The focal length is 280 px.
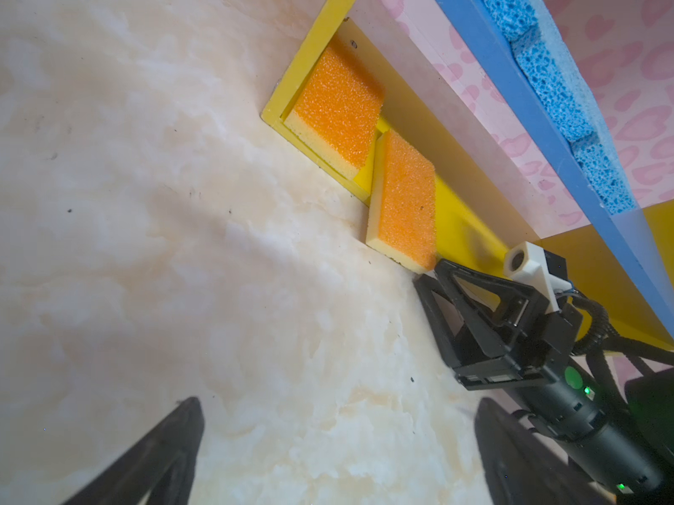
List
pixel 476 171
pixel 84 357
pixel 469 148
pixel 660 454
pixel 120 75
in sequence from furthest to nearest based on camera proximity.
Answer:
pixel 469 148
pixel 476 171
pixel 660 454
pixel 120 75
pixel 84 357

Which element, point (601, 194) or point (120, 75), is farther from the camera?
point (601, 194)

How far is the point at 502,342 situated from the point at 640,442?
11.7cm

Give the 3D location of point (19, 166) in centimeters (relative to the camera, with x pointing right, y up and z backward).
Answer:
(-14.7, 3.7, -13.0)

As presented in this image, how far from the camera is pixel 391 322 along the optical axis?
9.72 inches

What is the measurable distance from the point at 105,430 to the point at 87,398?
15mm

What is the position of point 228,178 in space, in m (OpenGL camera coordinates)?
(-0.074, 0.047, -0.192)

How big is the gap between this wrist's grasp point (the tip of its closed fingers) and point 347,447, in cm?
12.0

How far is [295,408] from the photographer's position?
0.176m

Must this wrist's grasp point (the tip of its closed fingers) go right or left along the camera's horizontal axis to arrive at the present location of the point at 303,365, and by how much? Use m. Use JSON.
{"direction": "left", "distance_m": 0.022}

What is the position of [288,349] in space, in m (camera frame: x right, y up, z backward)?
(-0.031, -0.059, -0.184)

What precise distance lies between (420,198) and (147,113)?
8.76 inches

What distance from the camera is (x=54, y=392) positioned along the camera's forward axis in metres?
0.118

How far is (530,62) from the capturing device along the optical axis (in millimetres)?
156

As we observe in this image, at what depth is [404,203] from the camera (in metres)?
0.257

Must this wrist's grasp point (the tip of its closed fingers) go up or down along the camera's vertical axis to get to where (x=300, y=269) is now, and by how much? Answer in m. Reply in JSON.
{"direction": "up", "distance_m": 0.039}

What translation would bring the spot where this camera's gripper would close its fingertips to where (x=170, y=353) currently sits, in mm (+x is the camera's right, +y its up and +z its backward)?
(-85, 2, -51)

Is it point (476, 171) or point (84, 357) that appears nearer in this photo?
point (84, 357)

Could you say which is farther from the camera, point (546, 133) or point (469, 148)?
point (469, 148)

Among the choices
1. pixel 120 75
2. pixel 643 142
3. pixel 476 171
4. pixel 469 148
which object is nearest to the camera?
pixel 120 75

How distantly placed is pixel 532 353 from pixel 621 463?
9.5cm

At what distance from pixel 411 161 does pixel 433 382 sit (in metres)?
0.197

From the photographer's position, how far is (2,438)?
10.6cm

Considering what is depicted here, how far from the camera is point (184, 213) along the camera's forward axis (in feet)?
0.553

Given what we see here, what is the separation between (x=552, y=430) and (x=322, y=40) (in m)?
0.308

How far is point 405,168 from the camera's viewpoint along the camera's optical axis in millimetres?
272

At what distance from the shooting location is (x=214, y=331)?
161 mm
